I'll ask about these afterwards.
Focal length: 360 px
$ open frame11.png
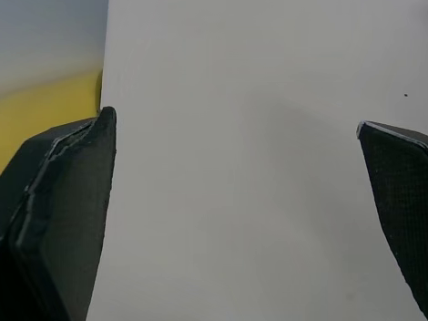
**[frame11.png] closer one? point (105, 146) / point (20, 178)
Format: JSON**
{"result": "point (20, 178)"}

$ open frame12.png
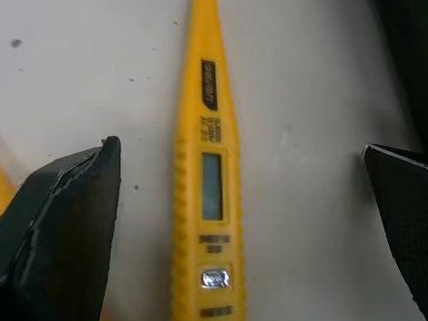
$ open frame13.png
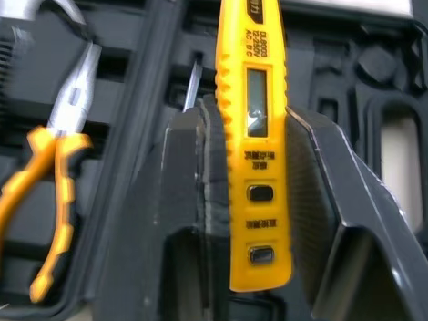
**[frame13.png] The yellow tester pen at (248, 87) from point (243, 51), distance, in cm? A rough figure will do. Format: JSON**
{"result_cm": 1}

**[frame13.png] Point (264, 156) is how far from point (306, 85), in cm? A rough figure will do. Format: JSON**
{"result_cm": 16}

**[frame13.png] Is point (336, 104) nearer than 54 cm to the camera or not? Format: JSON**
{"result": true}

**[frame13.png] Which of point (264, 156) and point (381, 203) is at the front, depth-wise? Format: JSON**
{"result": "point (381, 203)"}

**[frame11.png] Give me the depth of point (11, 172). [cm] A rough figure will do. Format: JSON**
{"result_cm": 6}

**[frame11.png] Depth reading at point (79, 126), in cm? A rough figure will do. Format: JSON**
{"result_cm": 8}

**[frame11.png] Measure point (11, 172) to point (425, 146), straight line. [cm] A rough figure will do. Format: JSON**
{"result_cm": 8}

